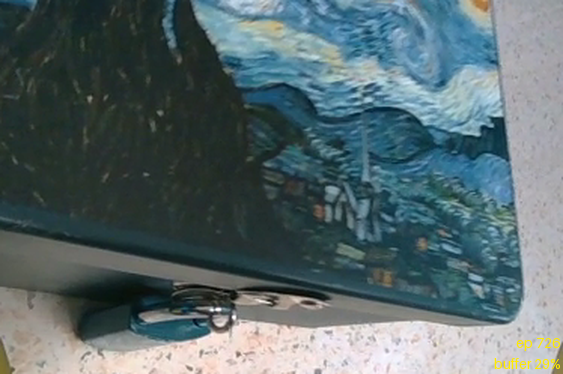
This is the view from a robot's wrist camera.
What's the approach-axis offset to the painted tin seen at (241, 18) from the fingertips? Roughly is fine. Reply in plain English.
That'd be 5 cm.

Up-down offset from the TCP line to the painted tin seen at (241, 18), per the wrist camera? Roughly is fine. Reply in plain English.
That's 4 cm up, gripper frame.

